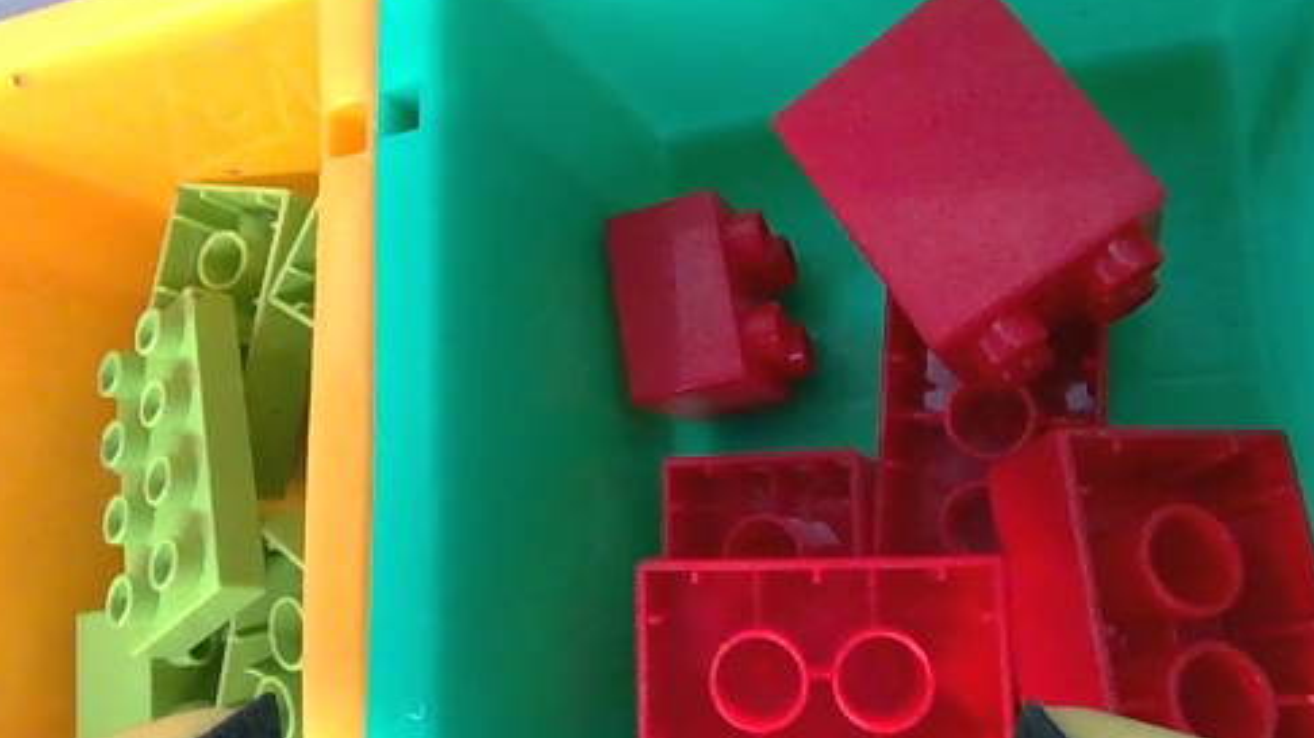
Query: To make space for a caption beside the red lego at column 977, row 179, away from the lime green studded plastic brick at column 185, row 512, should the image be padded on the left or right edge?
(A) left (B) right
Result: B
Query: Is the pixel column number of the red lego at column 977, row 179 higher than that of the image's centre column?
(A) no (B) yes
Result: B
Query: Suppose a sound pulse were emitted from the camera. Which would it hit later, the red lego at column 977, row 179 or the lime green studded plastic brick at column 185, row 512?
(A) the red lego (B) the lime green studded plastic brick
Result: B
Query: If the camera faces along -z, as in OpenGL, which would have the smaller z coordinate, the red lego at column 977, row 179 or the lime green studded plastic brick at column 185, row 512?
(A) the lime green studded plastic brick (B) the red lego
Result: A
